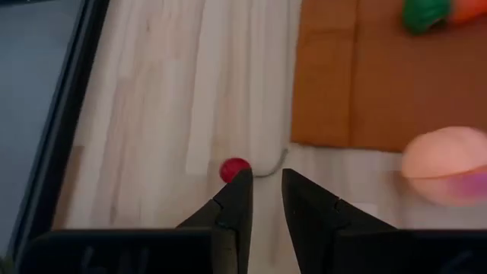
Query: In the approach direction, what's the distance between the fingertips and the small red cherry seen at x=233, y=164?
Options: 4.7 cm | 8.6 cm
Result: 8.6 cm
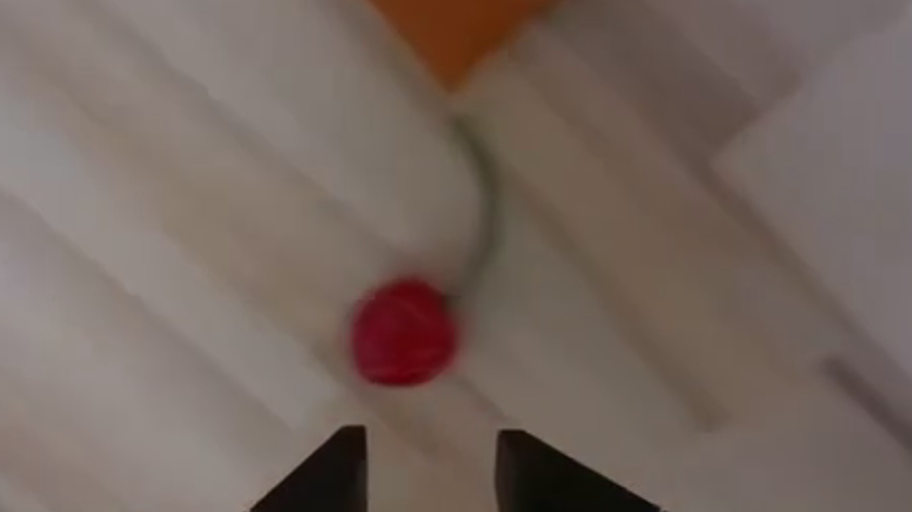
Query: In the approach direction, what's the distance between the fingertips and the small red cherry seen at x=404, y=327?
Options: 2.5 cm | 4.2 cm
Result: 4.2 cm
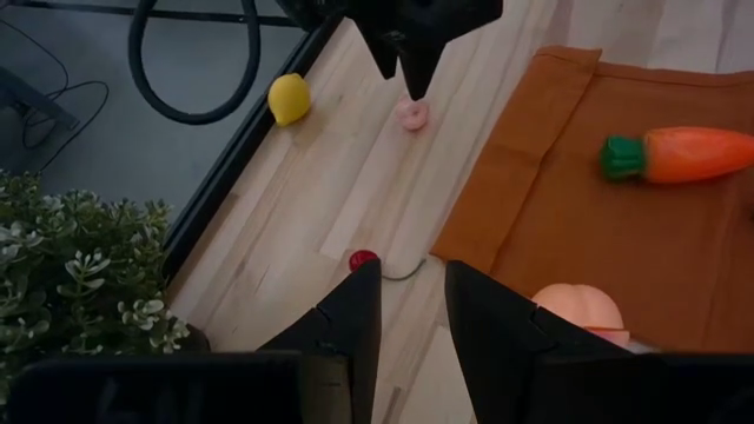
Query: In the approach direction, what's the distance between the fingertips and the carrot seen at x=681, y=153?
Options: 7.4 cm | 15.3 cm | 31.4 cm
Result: 15.3 cm
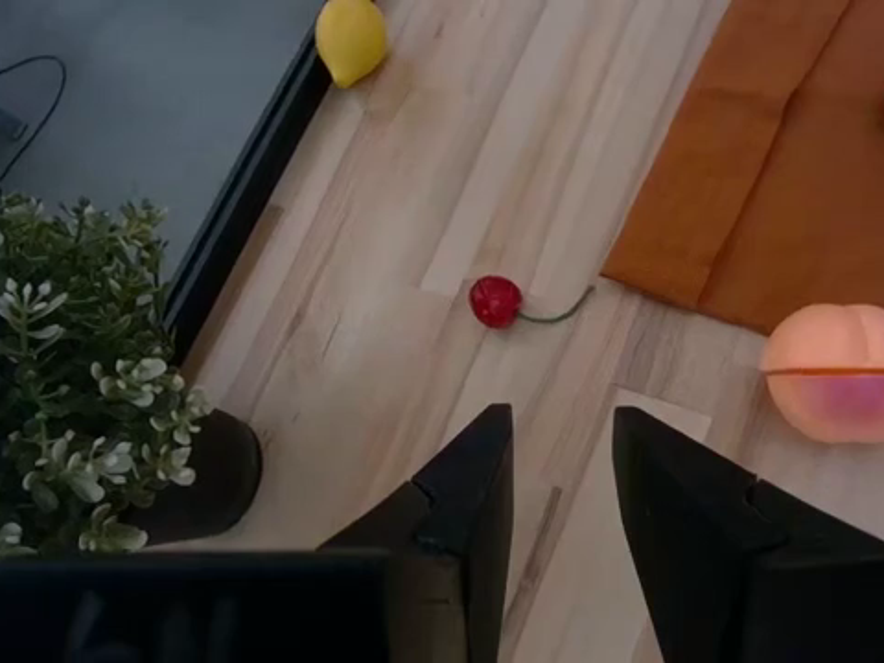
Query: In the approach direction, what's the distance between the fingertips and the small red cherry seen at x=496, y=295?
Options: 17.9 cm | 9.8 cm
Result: 17.9 cm
